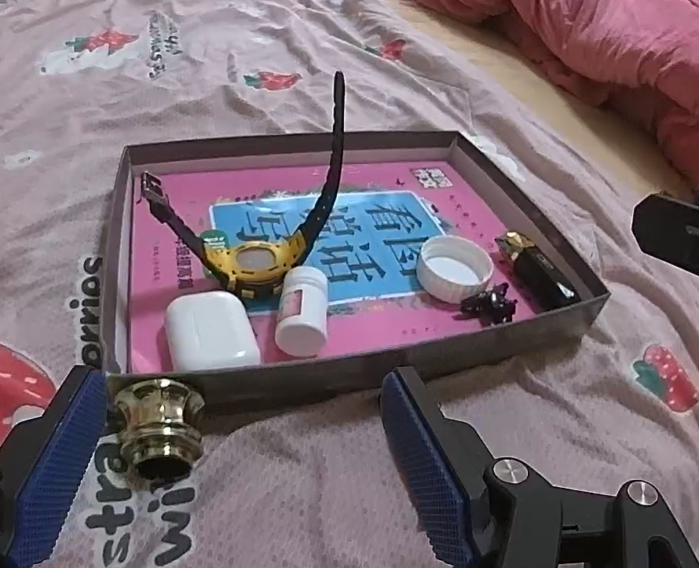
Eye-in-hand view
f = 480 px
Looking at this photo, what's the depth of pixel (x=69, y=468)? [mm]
80mm
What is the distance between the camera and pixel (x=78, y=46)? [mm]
551mm
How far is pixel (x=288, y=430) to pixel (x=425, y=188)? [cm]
25.3cm
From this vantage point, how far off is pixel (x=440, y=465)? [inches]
3.4in
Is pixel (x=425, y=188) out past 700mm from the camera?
No
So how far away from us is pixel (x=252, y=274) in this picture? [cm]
27.6cm
